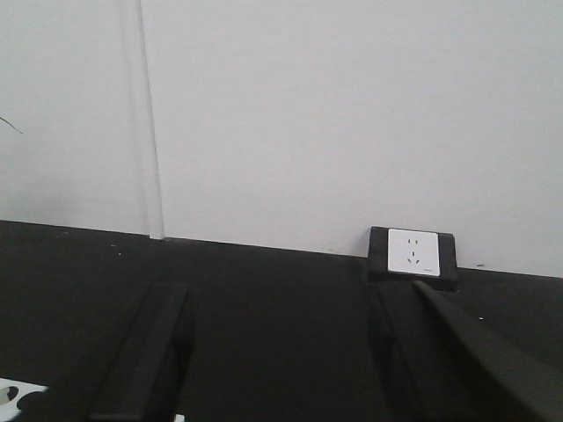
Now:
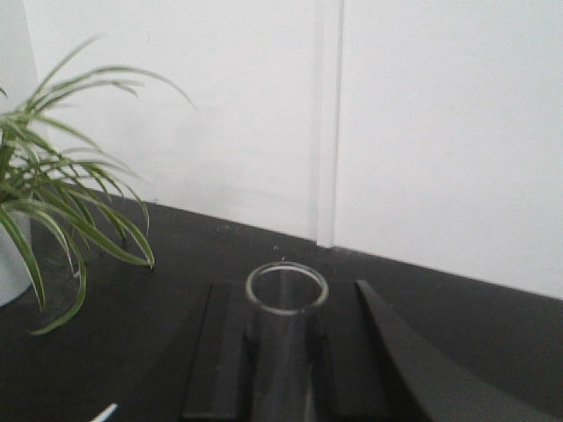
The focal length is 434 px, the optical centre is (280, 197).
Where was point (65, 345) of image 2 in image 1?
out of view
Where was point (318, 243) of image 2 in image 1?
[151, 237]
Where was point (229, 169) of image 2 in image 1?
[61, 181]
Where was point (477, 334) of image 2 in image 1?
[264, 285]
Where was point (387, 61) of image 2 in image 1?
[185, 90]
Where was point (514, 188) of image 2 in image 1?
[284, 180]
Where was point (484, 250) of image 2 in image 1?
[272, 225]
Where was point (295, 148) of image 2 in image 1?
[120, 159]
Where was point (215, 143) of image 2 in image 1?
[45, 159]
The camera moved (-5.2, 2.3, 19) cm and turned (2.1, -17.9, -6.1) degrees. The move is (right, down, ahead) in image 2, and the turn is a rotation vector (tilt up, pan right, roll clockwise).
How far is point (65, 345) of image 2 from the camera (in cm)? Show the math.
Match in image 1: out of view, so can't triangulate
Estimated depth: about 50.6 cm
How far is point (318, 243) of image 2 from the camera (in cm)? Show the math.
Match in image 1: (151, 237)
Lens distortion: small
With the camera's turn undone = (151, 237) rotated by (-2.1, 17.9, 6.1) degrees = (286, 245)
Shift in x = 286 - 318 = -32 px
Pixels from centre = 286 - 280 = 6 px
Depth = (focal length * move right - pixels from centre * move ahead) / shift = (434 * (-5.2) - 6 * 19) / (-32) = (-2256.8 - 114) / (-32) = -2370.8 / (-32) = 74.1 cm
